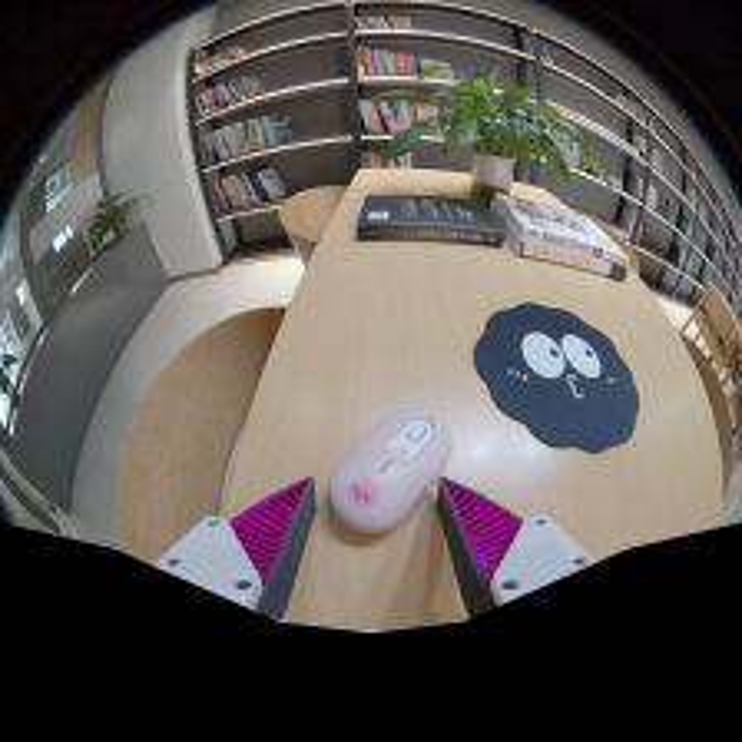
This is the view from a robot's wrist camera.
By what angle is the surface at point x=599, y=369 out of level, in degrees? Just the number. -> 1
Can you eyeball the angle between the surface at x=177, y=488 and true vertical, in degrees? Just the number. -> 23
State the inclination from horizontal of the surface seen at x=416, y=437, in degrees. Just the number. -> 12
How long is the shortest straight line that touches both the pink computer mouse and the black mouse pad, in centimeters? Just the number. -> 7.2
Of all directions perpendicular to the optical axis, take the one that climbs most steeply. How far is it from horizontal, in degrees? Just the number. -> 39
